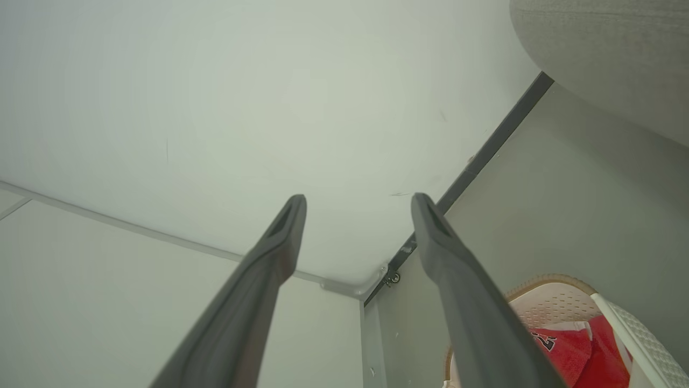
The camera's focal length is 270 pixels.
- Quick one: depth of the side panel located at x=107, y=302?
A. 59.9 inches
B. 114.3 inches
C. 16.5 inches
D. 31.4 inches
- D
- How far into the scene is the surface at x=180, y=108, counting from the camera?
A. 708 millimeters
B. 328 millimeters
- A
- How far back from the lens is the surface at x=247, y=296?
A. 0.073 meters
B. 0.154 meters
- A
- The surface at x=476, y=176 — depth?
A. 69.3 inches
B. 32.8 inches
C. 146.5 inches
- B
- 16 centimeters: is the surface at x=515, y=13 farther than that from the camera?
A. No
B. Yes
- B
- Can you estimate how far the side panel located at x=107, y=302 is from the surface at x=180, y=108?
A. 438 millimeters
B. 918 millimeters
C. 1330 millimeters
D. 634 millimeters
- D
